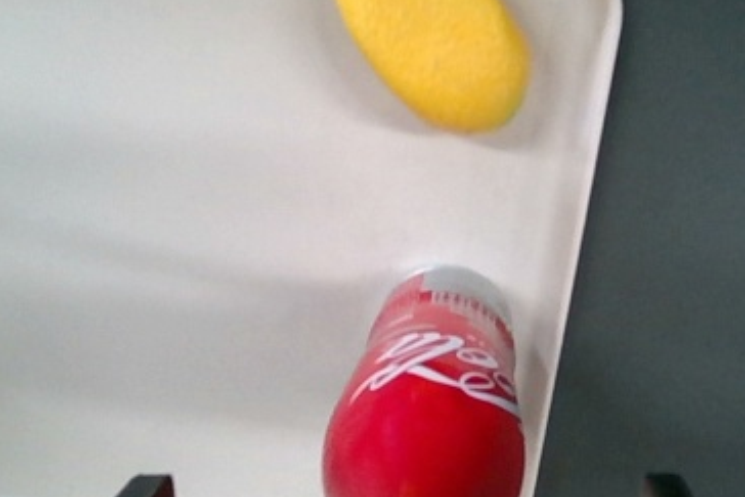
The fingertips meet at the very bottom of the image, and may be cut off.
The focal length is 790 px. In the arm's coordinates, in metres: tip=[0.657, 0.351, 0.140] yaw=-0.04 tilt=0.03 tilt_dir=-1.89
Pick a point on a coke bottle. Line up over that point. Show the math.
Coke bottle: pixel (424, 463)
Where the gripper would land: (403, 470)
Offset right in the image: about 0.004 m
Offset up in the image: about -0.001 m
Image right, in the arm's axes = (cos(yaw), sin(yaw)) = (cos(-0.04), sin(-0.04)) = (0.999, -0.040)
Image up, in the arm's axes = (-sin(yaw), cos(yaw)) = (0.040, 0.999)
Move = offset right * image right + offset up * image up = 0.004 * (0.999, -0.040) + (-0.001) * (0.040, 0.999) = (0.004, -0.001) m
New position = tip + move = (0.657, 0.351) + (0.004, -0.001) = (0.661, 0.350) m
Length of the move = sqrt(0.004^2 + (-0.001)^2) = 0.004 m
Lined up already (within 0.02 m)? 0.004 < 0.02, so yes
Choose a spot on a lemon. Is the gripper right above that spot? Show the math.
Lemon: pixel (428, 15)
Where the gripper would land: (403, 470)
Offset right in the image: about 0.003 m
Offset up in the image: about 0.100 m
Image right, in the arm's axes = (cos(yaw), sin(yaw)) = (cos(-0.04), sin(-0.04)) = (0.999, -0.040)
Image up, in the arm's axes = (-sin(yaw), cos(yaw)) = (0.040, 0.999)
Move = offset right * image right + offset up * image up = 0.003 * (0.999, -0.040) + 0.100 * (0.040, 0.999) = (0.007, 0.100) m
New position = tip + move = (0.657, 0.351) + (0.007, 0.100) = (0.664, 0.451) m
Length of the move = sqrt(0.007^2 + 0.100^2) = 0.100 m
Lined up (within 0.02 m)? 0.100 >= 0.02, so no
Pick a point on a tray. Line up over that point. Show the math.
Tray: pixel (93, 178)
Where the gripper would land: (403, 470)
Offset right in the image: about -0.127 m
Offset up in the image: about 0.047 m
Image right, in the arm's axes = (cos(yaw), sin(yaw)) = (cos(-0.04), sin(-0.04)) = (0.999, -0.040)
Image up, in the arm's axes = (-sin(yaw), cos(yaw)) = (0.040, 0.999)
Move = offset right * image right + offset up * image up = -0.127 * (0.999, -0.040) + 0.047 * (0.040, 0.999) = (-0.125, 0.052) m
New position = tip + move = (0.657, 0.351) + (-0.125, 0.052) = (0.532, 0.403) m
Length of the move = sqrt((-0.125)^2 + 0.052^2) = 0.135 m
Lined up already (within 0.02 m)? 0.135 >= 0.02, so no
